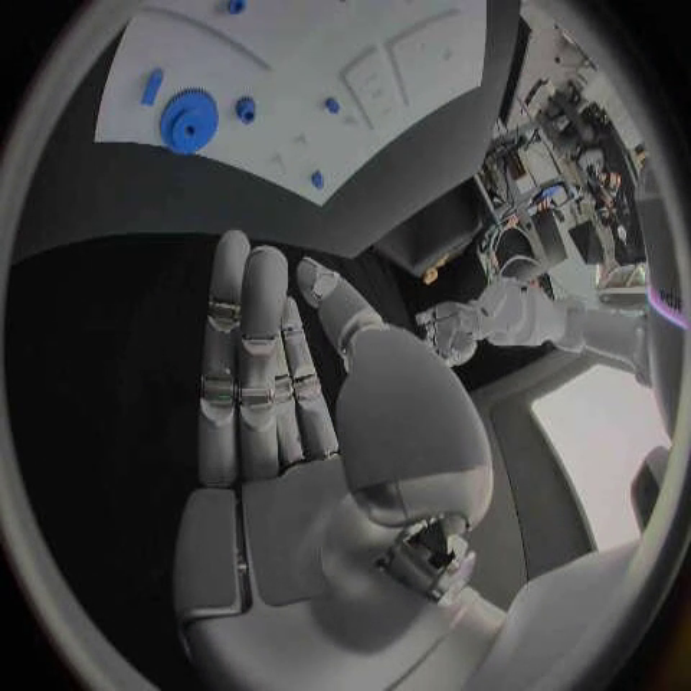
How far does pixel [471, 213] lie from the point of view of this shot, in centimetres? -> 102.5
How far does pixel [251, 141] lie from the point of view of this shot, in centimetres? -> 17.4
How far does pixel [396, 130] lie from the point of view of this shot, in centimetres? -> 25.3
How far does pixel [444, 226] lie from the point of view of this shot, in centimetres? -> 113.6
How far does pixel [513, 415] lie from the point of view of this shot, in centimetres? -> 156.5
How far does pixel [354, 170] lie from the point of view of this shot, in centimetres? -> 31.8
